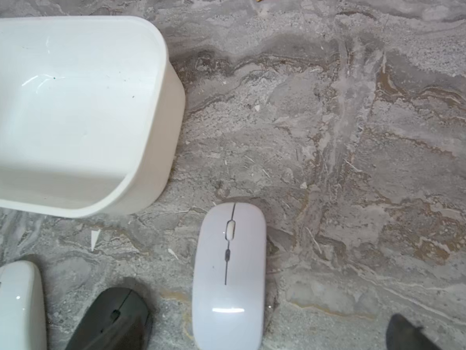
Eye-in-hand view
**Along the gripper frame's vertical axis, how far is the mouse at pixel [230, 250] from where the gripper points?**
Down 5.1 cm.

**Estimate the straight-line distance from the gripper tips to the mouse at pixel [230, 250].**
About 11.3 cm.

